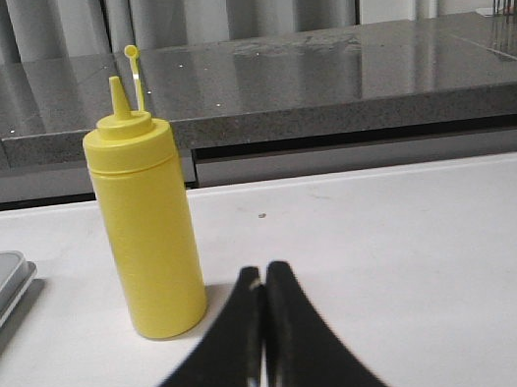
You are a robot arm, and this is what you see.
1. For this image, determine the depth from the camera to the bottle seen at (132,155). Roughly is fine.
31 cm
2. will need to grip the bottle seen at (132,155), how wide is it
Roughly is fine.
6 cm
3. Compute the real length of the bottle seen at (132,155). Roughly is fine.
20 cm
